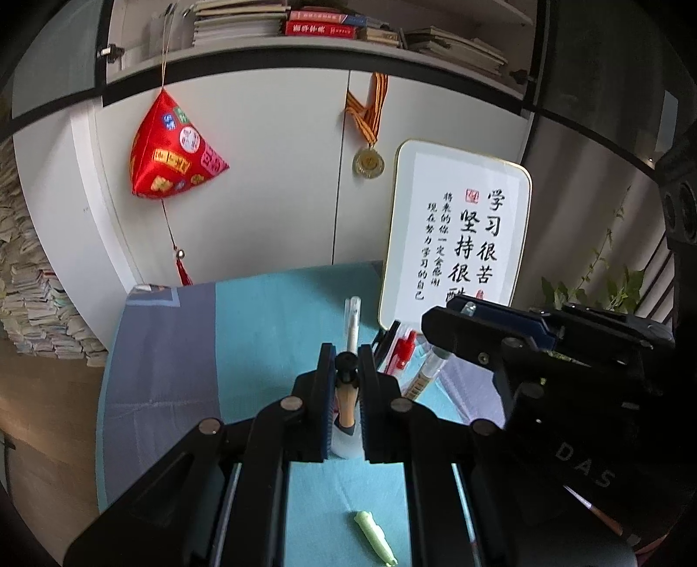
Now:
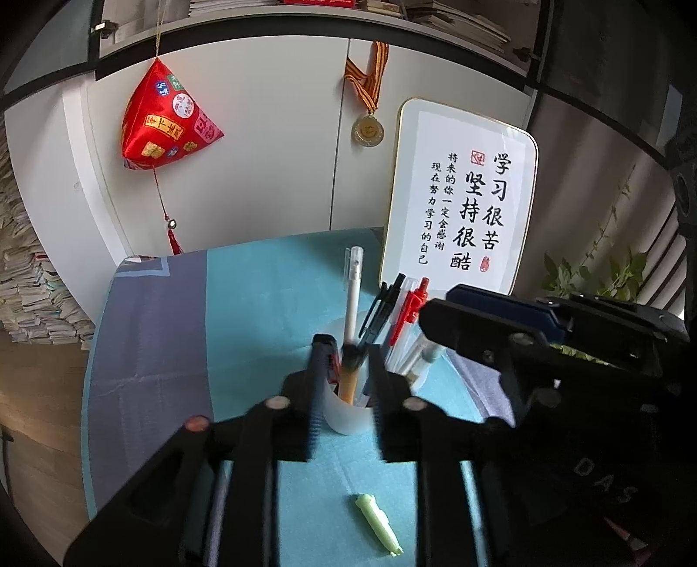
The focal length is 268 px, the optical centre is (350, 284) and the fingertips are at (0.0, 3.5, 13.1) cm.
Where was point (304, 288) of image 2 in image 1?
[309, 322]
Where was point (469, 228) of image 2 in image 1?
[463, 264]
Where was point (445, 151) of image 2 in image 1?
[441, 192]
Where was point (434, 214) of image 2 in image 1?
[429, 253]
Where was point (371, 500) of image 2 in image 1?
[368, 516]
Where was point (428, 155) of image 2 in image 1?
[424, 196]
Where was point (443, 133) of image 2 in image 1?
[439, 173]
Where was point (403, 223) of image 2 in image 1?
[400, 262]
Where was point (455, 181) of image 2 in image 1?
[450, 220]
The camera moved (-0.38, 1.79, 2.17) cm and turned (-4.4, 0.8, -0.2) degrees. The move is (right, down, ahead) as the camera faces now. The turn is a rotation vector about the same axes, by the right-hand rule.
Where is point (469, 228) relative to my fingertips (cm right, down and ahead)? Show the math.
In image 1: (463, 264)
Lens distortion: too large to triangulate
Depth: about 28.9 cm
Right of the camera: about 14.1 cm
Down from the camera: about -6.7 cm
Offset = (right, down, depth) - fingertips = (14.1, -6.7, 28.9) - (0.0, 3.5, 13.1) = (14.1, -10.2, 15.8) cm
Would closing now pinch that exact spot? no
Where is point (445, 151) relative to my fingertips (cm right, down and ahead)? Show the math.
In image 1: (441, 192)
Lens distortion: too large to triangulate
Depth: about 25.5 cm
Right of the camera: about 10.5 cm
Down from the camera: about -14.6 cm
Offset = (right, down, depth) - fingertips = (10.5, -14.6, 25.5) - (0.0, 3.5, 13.1) = (10.5, -18.1, 12.4) cm
Would closing now pinch that exact spot? no
